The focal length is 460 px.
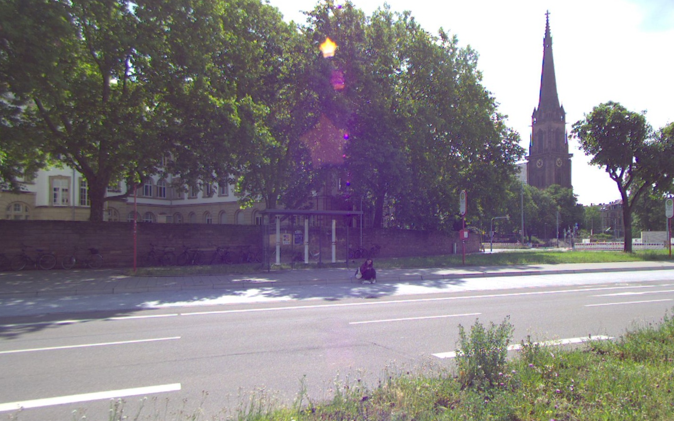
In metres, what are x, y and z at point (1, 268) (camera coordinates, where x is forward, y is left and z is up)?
(19.85, 14.25, -2.38)

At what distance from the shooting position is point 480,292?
1315 cm

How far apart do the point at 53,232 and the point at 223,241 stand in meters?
8.55

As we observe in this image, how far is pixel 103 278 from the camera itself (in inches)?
629

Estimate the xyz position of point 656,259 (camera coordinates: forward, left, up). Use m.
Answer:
(24.12, -17.17, -2.52)

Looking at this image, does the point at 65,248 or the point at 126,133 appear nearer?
the point at 126,133

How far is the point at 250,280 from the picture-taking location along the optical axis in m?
15.9

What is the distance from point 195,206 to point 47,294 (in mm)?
50225

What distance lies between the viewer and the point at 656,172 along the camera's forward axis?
3116cm

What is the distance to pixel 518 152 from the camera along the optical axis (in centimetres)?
4623

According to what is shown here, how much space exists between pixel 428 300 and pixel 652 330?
221 inches

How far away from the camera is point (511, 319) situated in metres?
8.28

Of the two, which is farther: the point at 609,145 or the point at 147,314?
the point at 609,145

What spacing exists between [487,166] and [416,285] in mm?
29735

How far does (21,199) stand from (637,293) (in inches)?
2068

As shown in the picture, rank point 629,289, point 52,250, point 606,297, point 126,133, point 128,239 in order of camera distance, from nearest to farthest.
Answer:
point 606,297, point 629,289, point 126,133, point 52,250, point 128,239

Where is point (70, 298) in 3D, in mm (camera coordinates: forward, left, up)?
(12787, 7342, -2337)

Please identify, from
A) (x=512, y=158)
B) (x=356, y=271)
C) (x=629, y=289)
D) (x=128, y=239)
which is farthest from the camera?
(x=512, y=158)

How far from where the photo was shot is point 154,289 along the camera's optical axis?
14425mm

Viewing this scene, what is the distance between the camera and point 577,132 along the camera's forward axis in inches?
1357

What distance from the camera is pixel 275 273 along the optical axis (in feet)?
57.2

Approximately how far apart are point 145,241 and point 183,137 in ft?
22.8

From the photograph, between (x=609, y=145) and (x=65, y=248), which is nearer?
(x=65, y=248)
